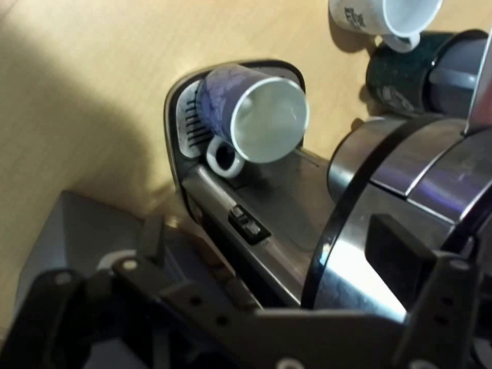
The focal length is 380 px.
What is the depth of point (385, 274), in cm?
14.5
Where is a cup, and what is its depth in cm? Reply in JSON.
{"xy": [251, 103], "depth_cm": 33.2}
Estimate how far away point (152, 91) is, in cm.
39.6
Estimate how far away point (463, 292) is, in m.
0.096
